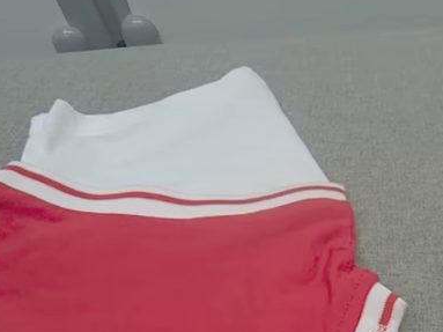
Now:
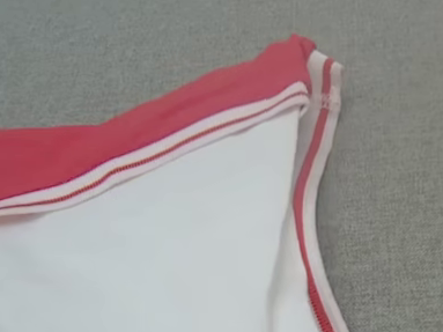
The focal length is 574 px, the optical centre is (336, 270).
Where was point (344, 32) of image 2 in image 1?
[382, 220]
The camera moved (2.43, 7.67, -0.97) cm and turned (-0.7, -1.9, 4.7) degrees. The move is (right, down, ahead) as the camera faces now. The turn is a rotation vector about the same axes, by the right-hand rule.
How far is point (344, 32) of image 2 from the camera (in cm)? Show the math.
Match in image 1: (382, 220)
Lens distortion: small
Corrected for the turn = (382, 220) rotated by (0.7, 1.9, -4.7) degrees = (397, 208)
Disparity in y = 208 - 32 = 176 px
Pixels from centre = 208 - 270 = -62 px
Depth = (focal length · move down - pixels from centre · move ahead) / disparity = (574 · 7.67 - (-62) · (-0.97)) / 176 = (4402.58 - 60.14) / 176 = 4342.44 / 176 = 24.7 cm
